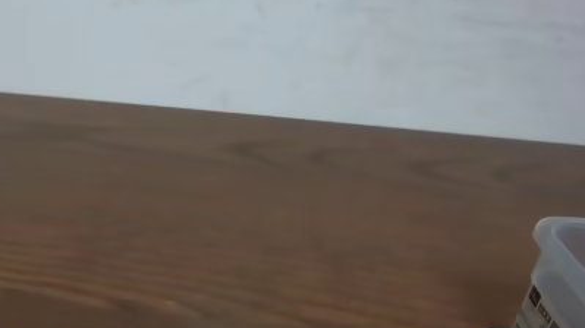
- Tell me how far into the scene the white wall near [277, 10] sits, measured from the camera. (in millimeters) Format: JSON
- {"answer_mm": 554}
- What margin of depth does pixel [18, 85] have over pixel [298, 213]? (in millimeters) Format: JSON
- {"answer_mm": 153}
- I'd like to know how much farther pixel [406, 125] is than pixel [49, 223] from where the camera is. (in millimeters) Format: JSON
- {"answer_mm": 248}
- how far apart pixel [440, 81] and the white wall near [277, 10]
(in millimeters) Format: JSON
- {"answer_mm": 212}
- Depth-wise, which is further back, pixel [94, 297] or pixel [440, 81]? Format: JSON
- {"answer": "pixel [440, 81]"}
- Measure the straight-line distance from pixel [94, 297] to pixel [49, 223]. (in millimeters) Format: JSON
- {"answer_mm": 103}
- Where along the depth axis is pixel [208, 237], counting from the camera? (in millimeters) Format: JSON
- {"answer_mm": 388}
